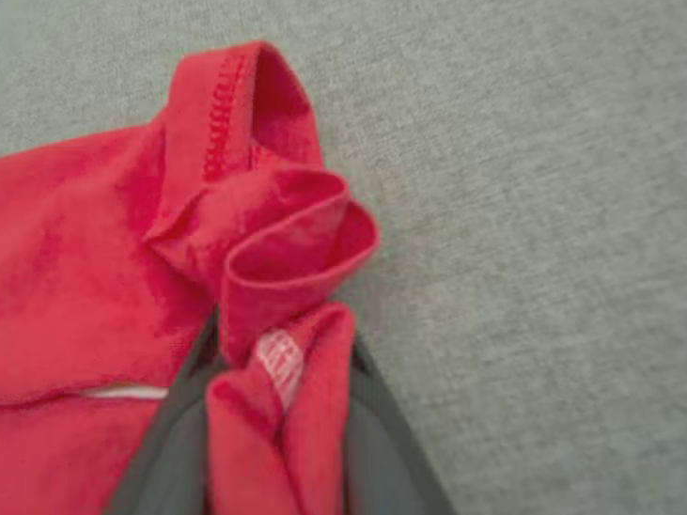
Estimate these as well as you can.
Input: What's the camera's distance to the small pale label at (279,363)?
Output: around 3.0 inches
Input: Looking at this photo, what's the depth of the surface at (504,295)?
Output: around 3.7 inches
Input: how far away is the small pale label at (279,363) from the surface at (581,349)
Output: around 2.1 inches
Input: Between the surface at (438,266) and the surface at (537,288), what's the distance?
Output: around 0.7 inches
Input: The surface at (504,295) to the surface at (205,150), how far?
Output: around 2.5 inches
